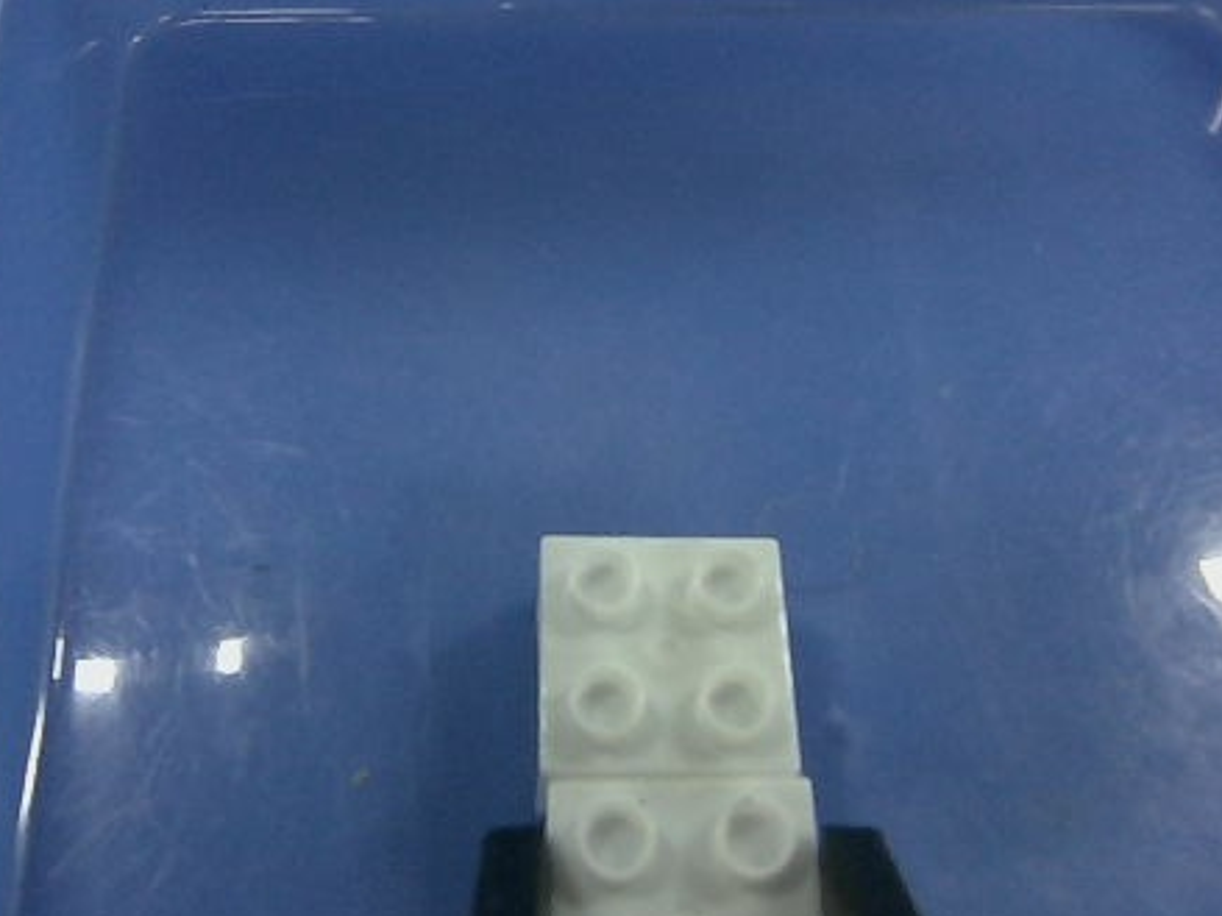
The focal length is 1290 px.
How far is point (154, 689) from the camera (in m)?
0.178
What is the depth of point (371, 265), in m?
0.217
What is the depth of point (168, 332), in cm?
20.8
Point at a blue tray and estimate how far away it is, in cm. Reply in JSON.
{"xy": [945, 199], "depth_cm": 23.3}
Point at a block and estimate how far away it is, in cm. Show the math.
Position in the image: (666, 664)
Endpoints: (541, 658), (789, 658)
Size in the image = 789 - 541 = 248 px
Physical size ≈ 3.1 cm
Depth = focal length * physical size / size in the image = 1290 * 3.1 / 248 = 16.1 cm
